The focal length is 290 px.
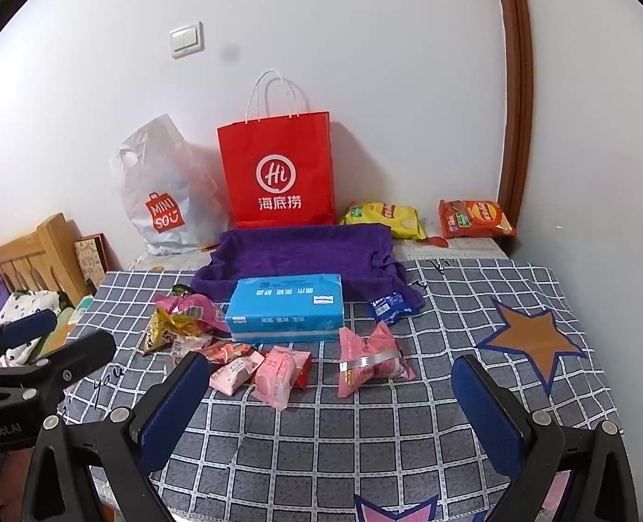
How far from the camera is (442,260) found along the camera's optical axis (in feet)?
1.67

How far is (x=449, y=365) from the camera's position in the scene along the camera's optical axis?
31.6 cm

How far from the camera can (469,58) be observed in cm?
48.8

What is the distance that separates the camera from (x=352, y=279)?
432 millimetres

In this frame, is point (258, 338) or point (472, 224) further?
point (472, 224)

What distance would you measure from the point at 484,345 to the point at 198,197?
0.60m

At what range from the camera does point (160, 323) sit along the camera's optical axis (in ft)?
1.18

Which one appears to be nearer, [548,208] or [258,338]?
[258,338]

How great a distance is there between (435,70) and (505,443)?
71.3 cm

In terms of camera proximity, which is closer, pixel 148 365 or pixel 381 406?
pixel 381 406

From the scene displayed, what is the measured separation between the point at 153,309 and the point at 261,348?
0.24 metres

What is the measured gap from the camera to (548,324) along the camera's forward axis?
0.34 m

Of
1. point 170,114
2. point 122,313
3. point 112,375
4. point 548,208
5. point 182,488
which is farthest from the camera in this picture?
point 170,114

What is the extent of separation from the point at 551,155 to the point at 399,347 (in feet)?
1.84

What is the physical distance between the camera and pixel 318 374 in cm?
33.2

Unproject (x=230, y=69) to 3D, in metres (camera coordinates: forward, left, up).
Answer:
(0.535, 0.216, 0.450)

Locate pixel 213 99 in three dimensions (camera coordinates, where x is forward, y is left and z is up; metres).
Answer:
(0.574, 0.261, 0.391)

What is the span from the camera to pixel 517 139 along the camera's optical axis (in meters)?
0.55

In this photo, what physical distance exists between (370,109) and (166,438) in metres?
0.68

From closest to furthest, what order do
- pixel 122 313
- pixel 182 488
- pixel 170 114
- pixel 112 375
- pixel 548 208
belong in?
pixel 182 488 → pixel 112 375 → pixel 122 313 → pixel 548 208 → pixel 170 114

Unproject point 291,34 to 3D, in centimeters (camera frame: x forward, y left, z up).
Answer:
(49.2, 7.3, 51.0)

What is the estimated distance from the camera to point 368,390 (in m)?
0.30

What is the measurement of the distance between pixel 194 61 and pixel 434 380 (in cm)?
80.0
